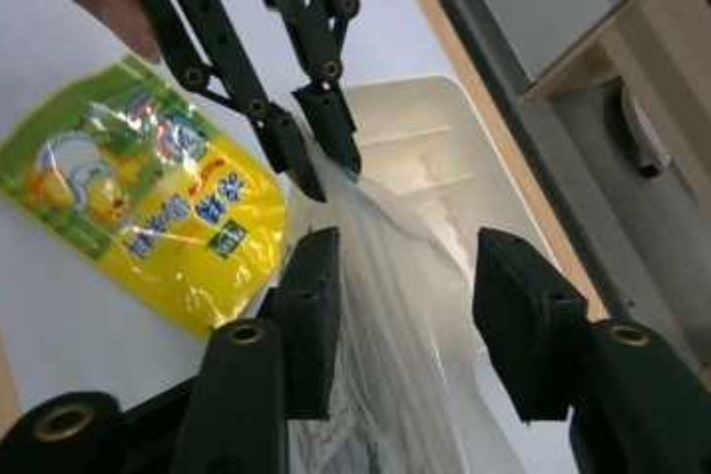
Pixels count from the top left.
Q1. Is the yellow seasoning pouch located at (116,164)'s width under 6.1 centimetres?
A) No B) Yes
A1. A

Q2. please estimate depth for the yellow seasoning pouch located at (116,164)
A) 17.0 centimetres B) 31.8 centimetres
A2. B

